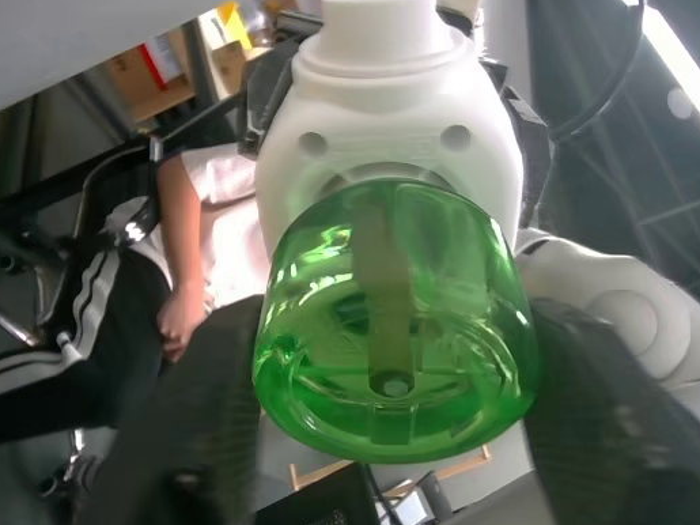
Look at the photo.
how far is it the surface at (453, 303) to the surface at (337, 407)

~2.7 centimeters

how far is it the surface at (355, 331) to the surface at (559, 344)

~2.9 centimeters

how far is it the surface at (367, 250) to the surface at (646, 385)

~4.1 centimeters

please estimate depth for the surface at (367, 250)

~8.0 centimeters

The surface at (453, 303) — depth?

~7.5 centimeters

